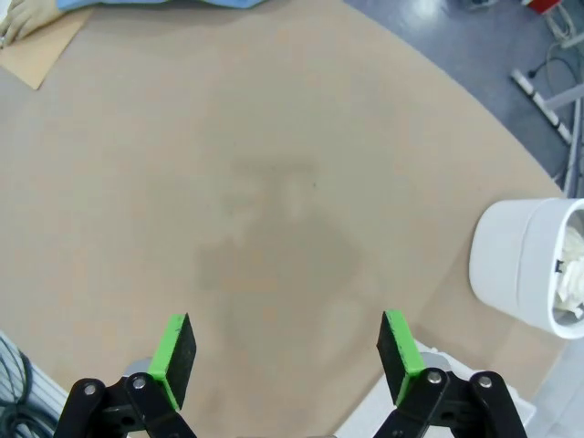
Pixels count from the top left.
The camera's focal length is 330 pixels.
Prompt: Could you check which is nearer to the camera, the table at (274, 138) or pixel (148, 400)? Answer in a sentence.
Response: Between the table at (274, 138) and pixel (148, 400), the lens is nearest to pixel (148, 400).

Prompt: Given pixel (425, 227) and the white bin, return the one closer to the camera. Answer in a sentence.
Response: Comparing pixel (425, 227) with the white bin, the nearer to the camera is the white bin.

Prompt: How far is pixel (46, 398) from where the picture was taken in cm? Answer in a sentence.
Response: The camera's distance to pixel (46, 398) comes out to 32.3 centimeters.

